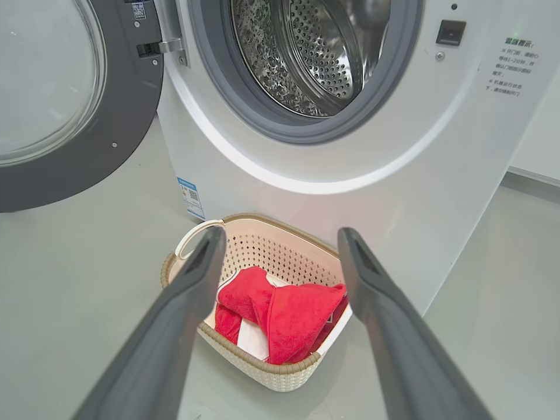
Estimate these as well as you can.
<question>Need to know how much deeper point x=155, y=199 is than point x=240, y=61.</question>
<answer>32.7 cm</answer>
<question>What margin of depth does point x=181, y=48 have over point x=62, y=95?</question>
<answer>7.9 cm</answer>
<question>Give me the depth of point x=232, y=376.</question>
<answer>43.2 cm</answer>
